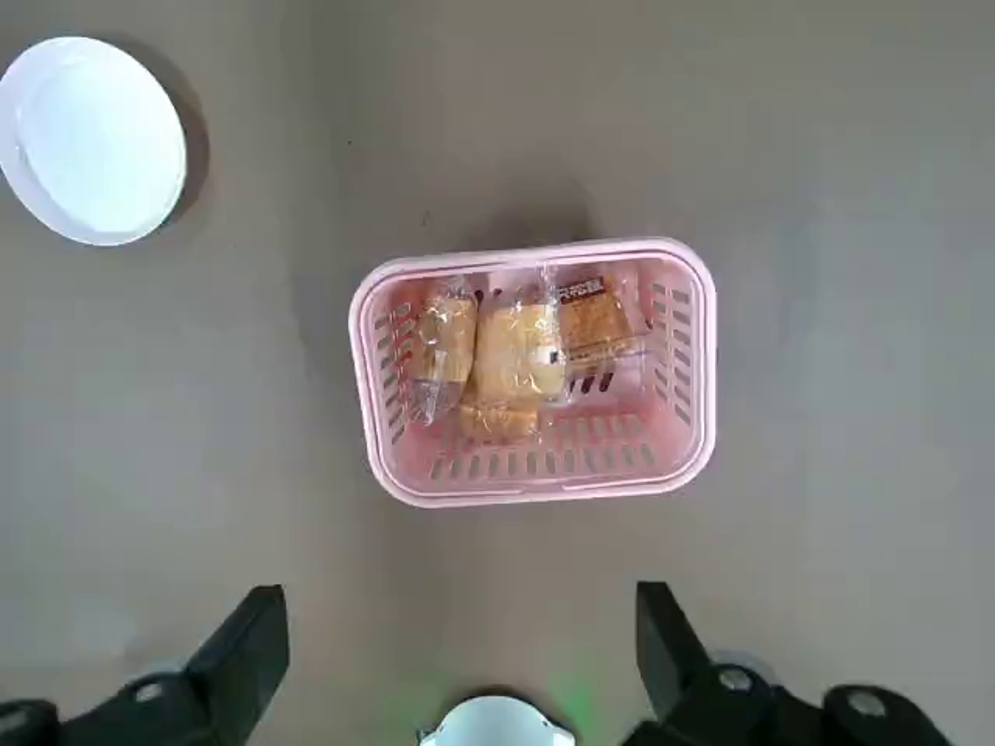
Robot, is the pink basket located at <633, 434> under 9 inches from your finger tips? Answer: no
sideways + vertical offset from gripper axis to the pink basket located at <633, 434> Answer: right by 5.2 inches, then down by 1.8 inches
